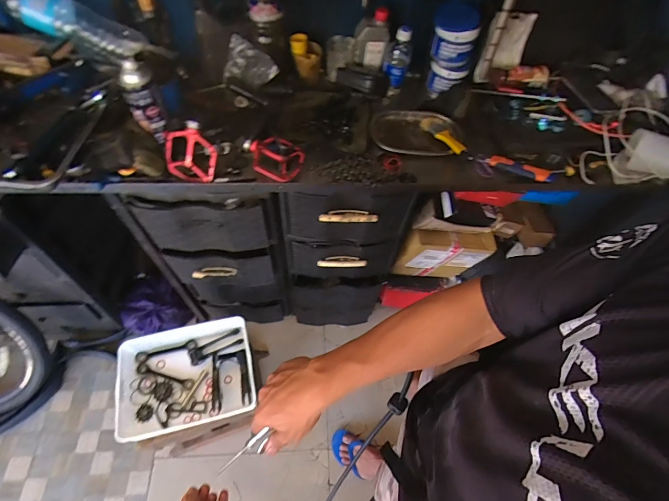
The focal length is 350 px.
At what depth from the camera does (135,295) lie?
4.449 ft

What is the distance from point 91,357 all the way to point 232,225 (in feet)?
3.385

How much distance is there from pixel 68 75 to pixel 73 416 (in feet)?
3.872

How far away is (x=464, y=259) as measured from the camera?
3.955 feet

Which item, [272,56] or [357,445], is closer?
[272,56]

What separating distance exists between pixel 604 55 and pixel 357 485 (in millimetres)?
1467

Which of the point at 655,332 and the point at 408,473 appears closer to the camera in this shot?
the point at 655,332

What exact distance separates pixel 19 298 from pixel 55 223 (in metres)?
0.266

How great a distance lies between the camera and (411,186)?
773mm

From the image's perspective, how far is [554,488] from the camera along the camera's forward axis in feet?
0.718

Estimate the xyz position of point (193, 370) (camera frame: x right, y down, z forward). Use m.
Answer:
(-0.390, 0.332, 0.974)

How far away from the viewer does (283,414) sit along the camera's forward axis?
43.6 centimetres

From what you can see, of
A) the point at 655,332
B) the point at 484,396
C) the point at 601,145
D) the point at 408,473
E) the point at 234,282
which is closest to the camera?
the point at 655,332

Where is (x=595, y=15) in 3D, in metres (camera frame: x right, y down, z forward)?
(0.599, -0.540, 0.811)

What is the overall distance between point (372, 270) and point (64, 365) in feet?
4.080

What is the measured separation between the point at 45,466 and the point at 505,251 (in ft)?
5.705

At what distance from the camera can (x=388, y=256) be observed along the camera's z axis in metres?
1.081

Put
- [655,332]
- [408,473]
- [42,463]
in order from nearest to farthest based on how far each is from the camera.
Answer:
1. [655,332]
2. [408,473]
3. [42,463]

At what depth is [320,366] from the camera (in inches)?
17.03

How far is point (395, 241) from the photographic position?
1011 mm

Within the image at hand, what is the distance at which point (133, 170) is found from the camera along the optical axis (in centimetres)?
71.7

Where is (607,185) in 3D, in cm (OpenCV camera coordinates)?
(62.9, -15.0, 81.5)

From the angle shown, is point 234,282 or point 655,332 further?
point 234,282
